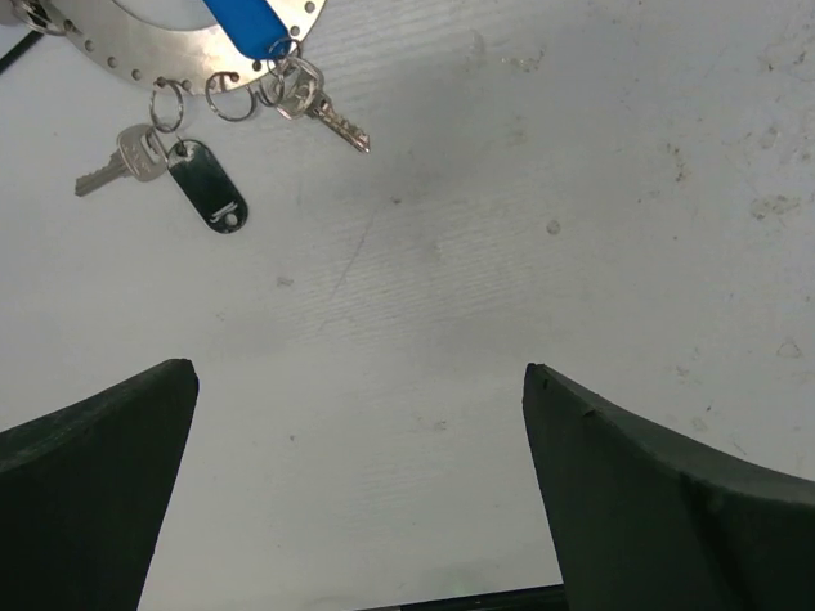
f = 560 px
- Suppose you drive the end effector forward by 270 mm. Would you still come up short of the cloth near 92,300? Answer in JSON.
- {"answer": null}
- Is a black tag visible? Answer in JSON.
- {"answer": true}
